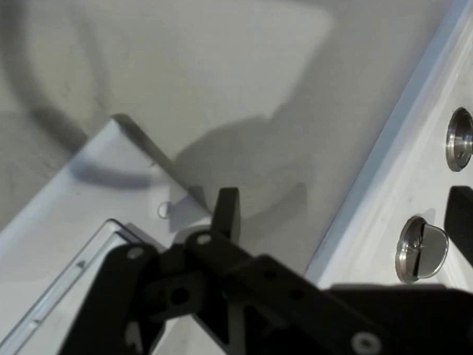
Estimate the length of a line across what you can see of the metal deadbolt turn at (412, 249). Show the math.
Actual size ~ 4.7 cm
Edge pixels: (396, 244), (444, 260)
Size in the image = sqrt((444 - 396)**2 + (260 - 244)**2) = 51 px
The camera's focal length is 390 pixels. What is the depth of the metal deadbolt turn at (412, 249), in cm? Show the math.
Depth = focal length * actual size / size in the image = 390 * 4.7 / 51 = 35.9 cm
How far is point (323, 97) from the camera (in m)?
0.232
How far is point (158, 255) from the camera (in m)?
0.111
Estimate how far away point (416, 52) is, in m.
0.312
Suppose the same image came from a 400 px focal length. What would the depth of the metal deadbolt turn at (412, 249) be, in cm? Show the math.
Depth = focal length * actual size / size in the image = 400 * 4.7 / 51 = 36.9 cm
